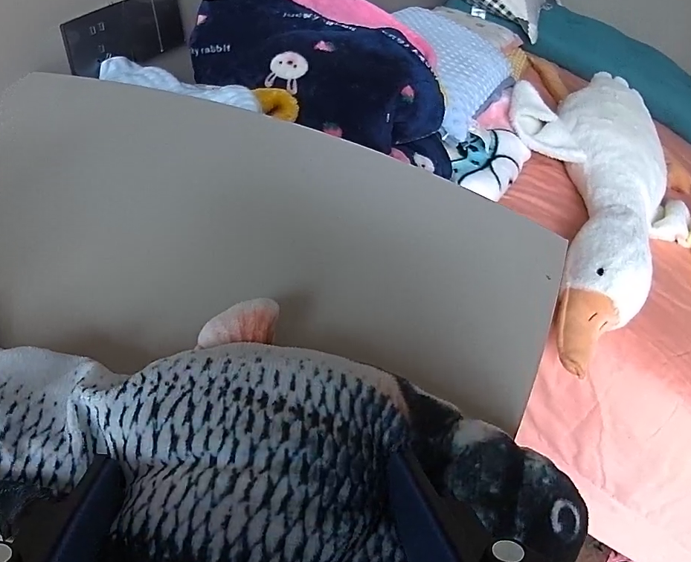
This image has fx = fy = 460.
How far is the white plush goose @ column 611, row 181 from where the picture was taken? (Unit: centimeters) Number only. 69.5
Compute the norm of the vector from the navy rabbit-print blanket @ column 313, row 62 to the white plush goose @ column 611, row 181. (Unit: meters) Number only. 0.564
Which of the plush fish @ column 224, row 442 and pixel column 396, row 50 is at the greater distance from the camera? pixel column 396, row 50
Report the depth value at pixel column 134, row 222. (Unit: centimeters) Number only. 20.5
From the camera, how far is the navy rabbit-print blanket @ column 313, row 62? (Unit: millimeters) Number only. 428
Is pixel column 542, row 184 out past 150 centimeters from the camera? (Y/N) N
